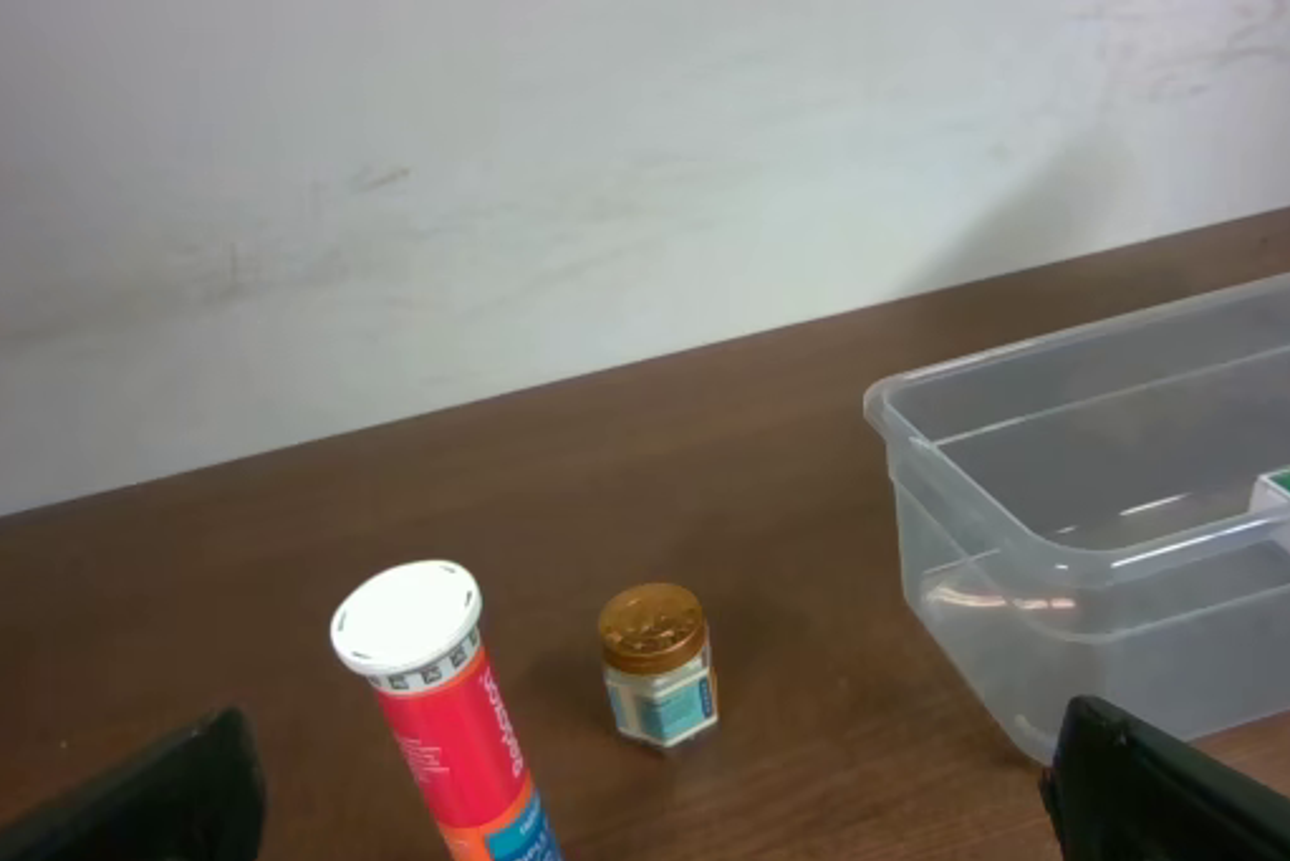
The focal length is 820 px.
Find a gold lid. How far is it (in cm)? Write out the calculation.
Pixel: (652, 619)
Endpoints: (599, 628), (705, 628)
Apparent size = 705 − 599 = 106 px
Actual size ≈ 3.9 cm
Distance = focal length × actual size ÷ apparent size = 820 × 3.9 ÷ 106 = 30.2 cm
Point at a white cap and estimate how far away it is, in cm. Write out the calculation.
Pixel: (412, 609)
Endpoints: (336, 652), (474, 583)
Apparent size = √((474 − 336)² + (652 − 583)²) = 154 px
Actual size ≈ 3.2 cm
Distance = focal length × actual size ÷ apparent size = 820 × 3.2 ÷ 154 = 17.0 cm
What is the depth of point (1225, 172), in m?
0.678
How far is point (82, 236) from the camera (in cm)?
51.5
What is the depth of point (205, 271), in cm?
54.1
